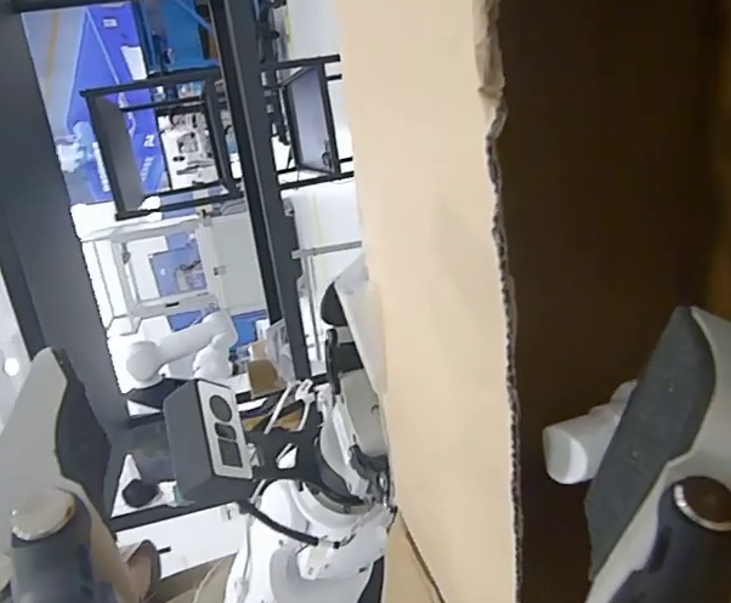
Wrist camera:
depth from camera for the point at [0, 203]
Reply in plain English.
27.0 inches from the camera.
I'm trying to tell which is farther from the camera, the point at [340, 522] or the point at [725, 508]. Reply in plain English.
The point at [340, 522] is the farther one.
Would you say the point at [26, 267] lies more than 70 inches from where the camera is?
No
